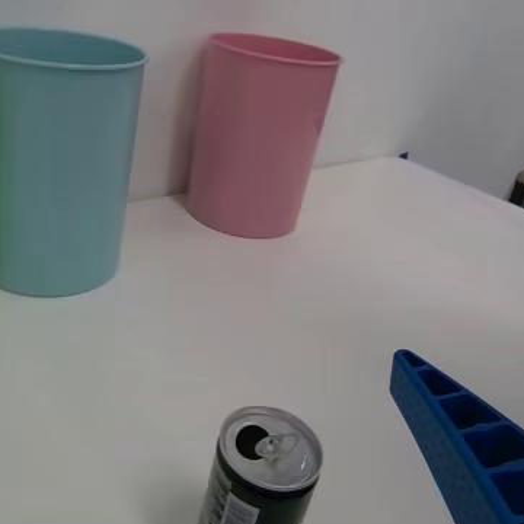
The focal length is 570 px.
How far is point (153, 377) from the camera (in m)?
0.467
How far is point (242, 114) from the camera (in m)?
0.655
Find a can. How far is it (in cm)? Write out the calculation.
Pixel: (255, 508)
Endpoints: (204, 501), (302, 523)
Size in the image = √((302 - 204)² + (523 - 501)²) = 100 px
Real size ≈ 5.0 cm
Depth = focal length · real size / size in the image = 570 · 5.0 / 100 = 28.5 cm
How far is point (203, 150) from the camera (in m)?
0.714
